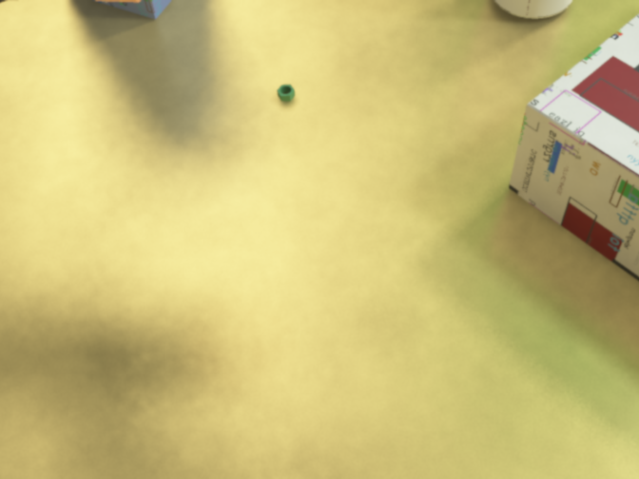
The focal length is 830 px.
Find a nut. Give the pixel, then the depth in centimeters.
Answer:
(285, 89), 50.8 centimeters

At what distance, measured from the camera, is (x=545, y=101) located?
1.321 ft

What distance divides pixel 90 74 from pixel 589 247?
1.055 ft

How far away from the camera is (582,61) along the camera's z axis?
416 millimetres

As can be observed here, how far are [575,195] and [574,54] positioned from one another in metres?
0.136

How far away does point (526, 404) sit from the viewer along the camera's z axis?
1.272 feet

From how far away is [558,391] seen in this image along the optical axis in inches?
15.37

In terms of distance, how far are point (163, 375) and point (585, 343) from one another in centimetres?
20.6

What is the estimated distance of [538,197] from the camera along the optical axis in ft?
1.448

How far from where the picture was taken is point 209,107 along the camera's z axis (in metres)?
0.506

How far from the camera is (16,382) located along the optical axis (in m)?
0.408

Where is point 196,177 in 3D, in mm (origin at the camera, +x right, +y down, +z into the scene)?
(-71, -36, 475)

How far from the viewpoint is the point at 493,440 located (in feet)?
1.242

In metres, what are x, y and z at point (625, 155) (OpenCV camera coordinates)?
(0.139, -0.038, 0.381)

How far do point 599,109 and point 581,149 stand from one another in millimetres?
22
